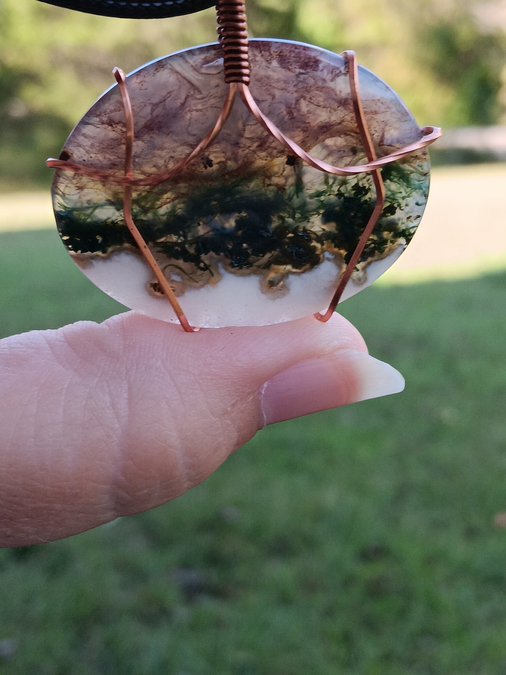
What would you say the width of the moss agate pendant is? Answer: 4.3 cm.
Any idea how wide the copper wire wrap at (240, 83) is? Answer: 4.4 cm.
